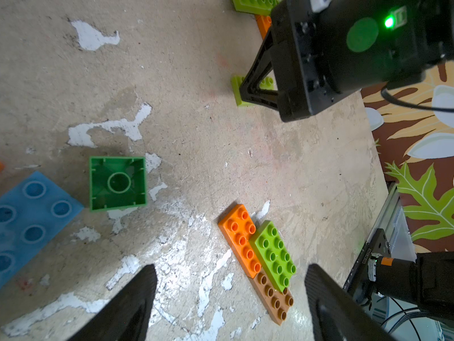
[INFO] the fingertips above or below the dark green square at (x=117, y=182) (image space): below
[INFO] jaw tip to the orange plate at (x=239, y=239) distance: 9.0 cm
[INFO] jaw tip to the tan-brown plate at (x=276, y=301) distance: 14.3 cm
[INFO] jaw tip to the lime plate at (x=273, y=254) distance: 11.5 cm
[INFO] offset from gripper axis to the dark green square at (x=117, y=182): 7.6 cm to the left; 2.3 cm up
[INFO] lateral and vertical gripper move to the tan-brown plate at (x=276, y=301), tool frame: 4.6 cm to the right; 12.2 cm down
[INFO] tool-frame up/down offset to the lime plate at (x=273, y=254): 7.6 cm down
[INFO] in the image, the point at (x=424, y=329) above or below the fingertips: below
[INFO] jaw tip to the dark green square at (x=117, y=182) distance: 9.2 cm
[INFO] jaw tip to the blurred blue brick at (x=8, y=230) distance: 12.1 cm
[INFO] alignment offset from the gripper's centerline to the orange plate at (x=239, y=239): 0.6 cm to the right; 5.2 cm down
